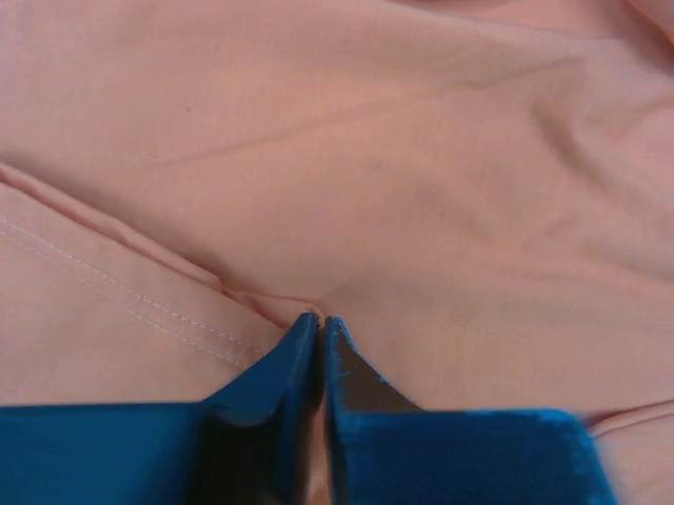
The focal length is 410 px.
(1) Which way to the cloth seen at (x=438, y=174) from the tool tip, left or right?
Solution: right
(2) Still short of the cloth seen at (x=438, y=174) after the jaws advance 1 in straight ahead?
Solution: yes
